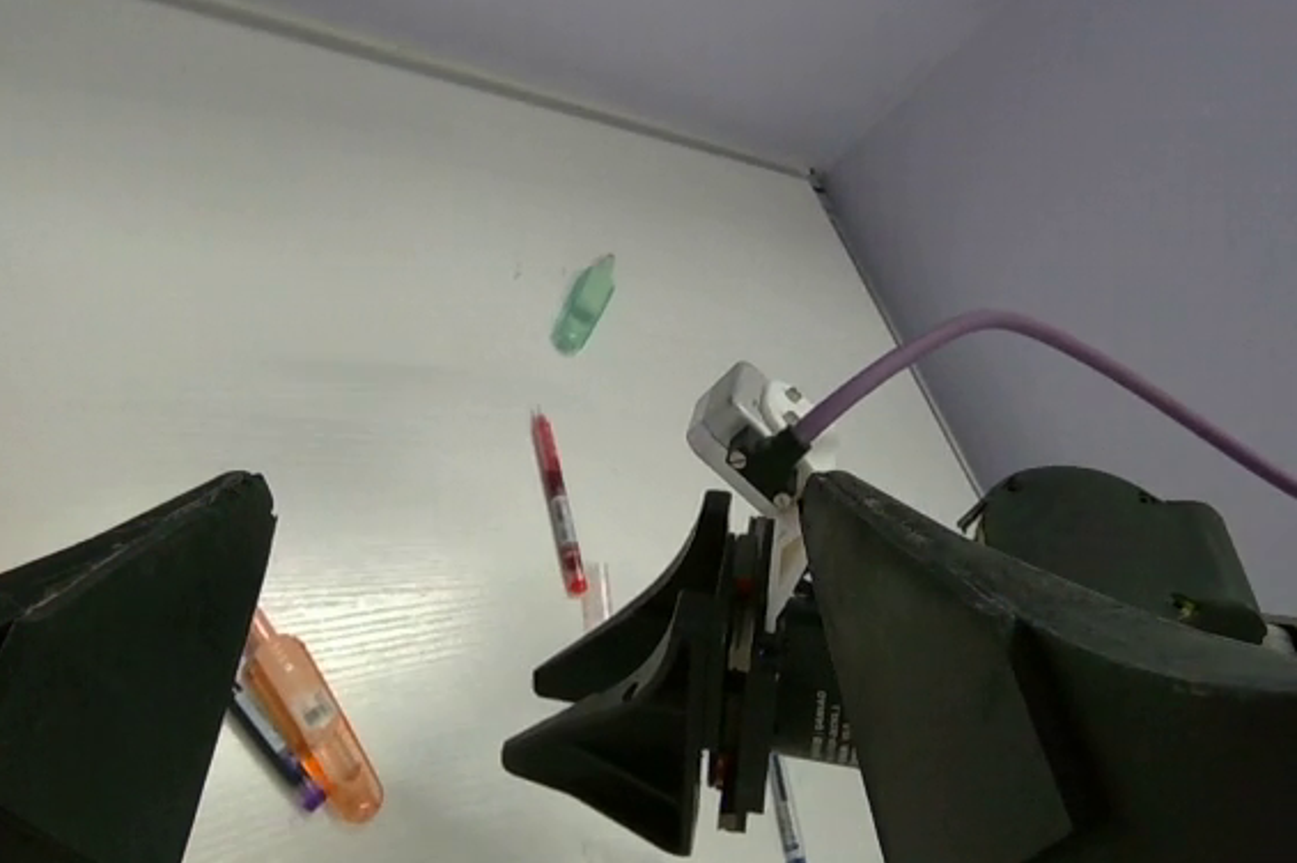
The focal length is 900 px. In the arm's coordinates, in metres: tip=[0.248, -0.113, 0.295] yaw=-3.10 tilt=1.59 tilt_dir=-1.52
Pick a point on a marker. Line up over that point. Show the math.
Marker: pixel (565, 535)
Spot straight below the gripper: (156, 848)
Gap right in the picture ~ 0.177 m
Gap up in the picture ~ 0.186 m
Picture right, in the arm's axes = (cos(yaw), sin(yaw)) = (cos(-3.10), sin(-3.10)) = (-0.999, -0.042)
Picture up, in the arm's axes = (-sin(yaw), cos(yaw)) = (0.042, -0.999)
Move = gap right * picture right + gap up * picture up = 0.177 * (-0.999, -0.042) + 0.186 * (0.042, -0.999) = (-0.169, -0.193) m
Target = tip + move = (0.248, -0.113) + (-0.169, -0.193) = (0.079, -0.306) m
Distance to move = sqrt((-0.169)**2 + (-0.193)**2) = 0.257 m
Lined up before the move (within 0.02 m)? 0.257 >= 0.02, so no
